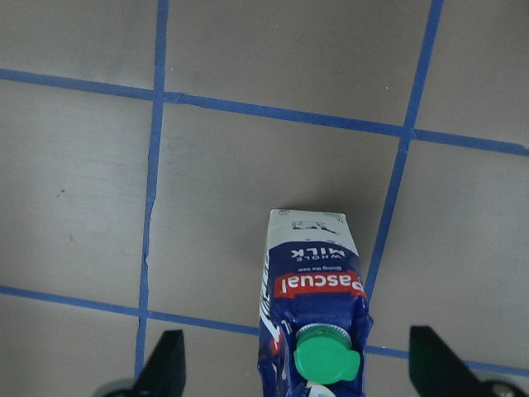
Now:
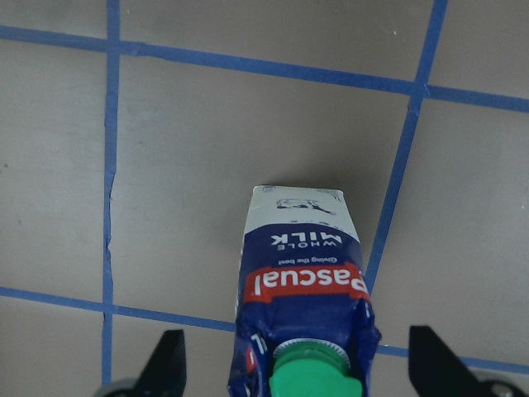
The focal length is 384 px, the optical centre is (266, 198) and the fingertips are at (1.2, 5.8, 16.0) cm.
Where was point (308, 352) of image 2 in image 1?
[322, 333]
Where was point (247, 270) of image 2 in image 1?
[274, 276]
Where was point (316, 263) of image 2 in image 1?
[326, 270]
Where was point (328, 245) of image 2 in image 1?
[335, 257]
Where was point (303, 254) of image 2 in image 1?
[316, 264]
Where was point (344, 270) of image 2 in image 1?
[346, 275]
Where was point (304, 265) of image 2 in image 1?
[317, 272]
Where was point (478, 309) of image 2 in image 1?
[463, 314]
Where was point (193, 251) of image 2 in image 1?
[219, 264]
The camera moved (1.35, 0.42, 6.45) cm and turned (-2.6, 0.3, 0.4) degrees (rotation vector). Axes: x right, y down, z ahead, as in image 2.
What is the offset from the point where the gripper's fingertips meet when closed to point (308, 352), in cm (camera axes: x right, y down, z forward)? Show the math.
Same point in image 1: (322, 333)
Lens distortion: small
With the camera's turn undone = (322, 333) rotated by (2.6, -0.3, -0.4) degrees = (320, 313)
Disparity in y = 313 - 352 = -39 px
Pixels from centre = 313 - 198 = 115 px
Depth = (focal length * move down - pixels from centre * move ahead) / disparity = (384 * 0.42 - 115 * 6.45) / (-39) = (161.28 - 741.75) / (-39) = -580.47 / (-39) = 14.9 cm
Right of the camera = (x - centre x) * depth / focal length = (308 - 266) * 14.9 / 384 = 1.6 cm
Down from the camera = (y - centre y) * depth / focal length = (352 - 198) * 14.9 / 384 = 6.0 cm
From the fingertips = (right, down, depth) - fingertips = (1.6, 6.0, 14.9) - (1.2, 5.8, 16.0) = (0.4, 0.2, -1.1) cm
Between the fingers? yes
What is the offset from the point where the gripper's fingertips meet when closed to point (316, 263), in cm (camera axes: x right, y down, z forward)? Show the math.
Same point in image 1: (326, 270)
Lens distortion: small
With the camera's turn undone = (326, 270) rotated by (2.6, -0.3, -0.4) degrees = (324, 252)
Disparity in y = 252 - 263 = -11 px
Pixels from centre = 252 - 198 = 54 px
Depth = (focal length * move down - pixels from centre * move ahead) / disparity = (384 * 0.42 - 54 * 6.45) / (-11) = (161.28 - 348.3) / (-11) = -187.02 / (-11) = 17.0 cm
Right of the camera = (x - centre x) * depth / focal length = (316 - 266) * 17.0 / 384 = 2.2 cm
Down from the camera = (y - centre y) * depth / focal length = (263 - 198) * 17.0 / 384 = 2.9 cm
From the fingertips = (right, down, depth) - fingertips = (2.2, 2.9, 17.0) - (1.2, 5.8, 16.0) = (1.0, -2.9, 1.0) cm
Between the fingers? no
